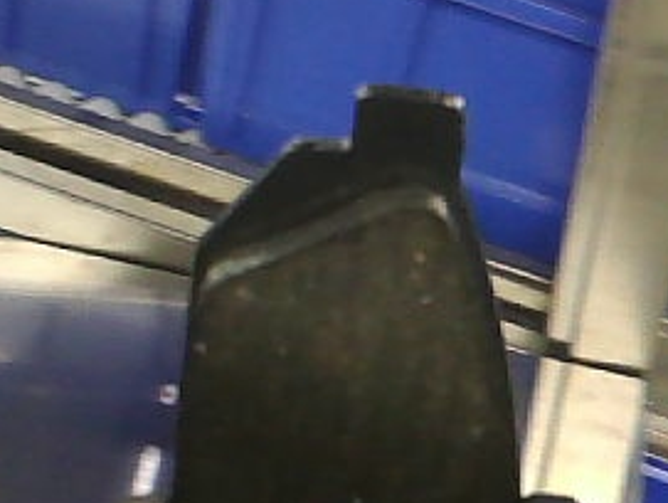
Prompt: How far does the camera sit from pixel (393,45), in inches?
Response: 29.9 inches.

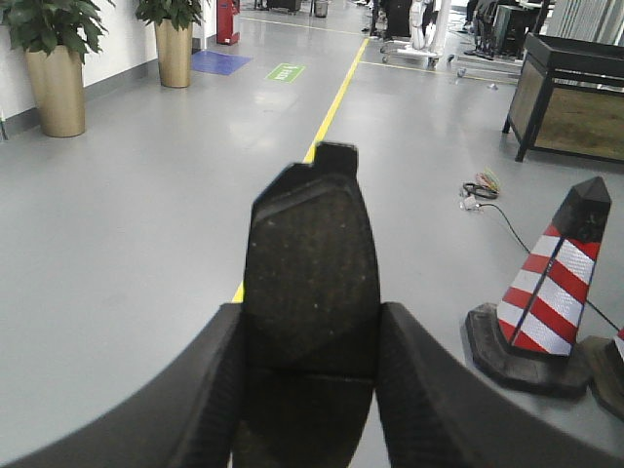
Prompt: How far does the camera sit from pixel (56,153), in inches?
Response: 106.2 inches.

